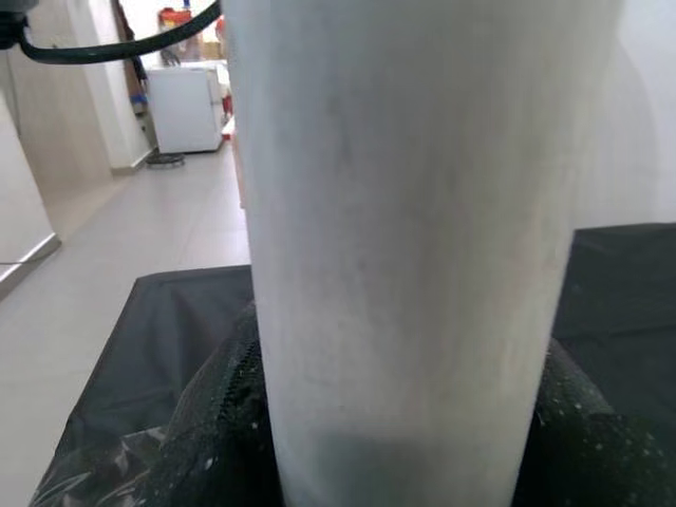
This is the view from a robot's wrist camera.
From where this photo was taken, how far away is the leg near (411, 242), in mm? 52 millimetres
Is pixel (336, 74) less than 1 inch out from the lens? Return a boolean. false
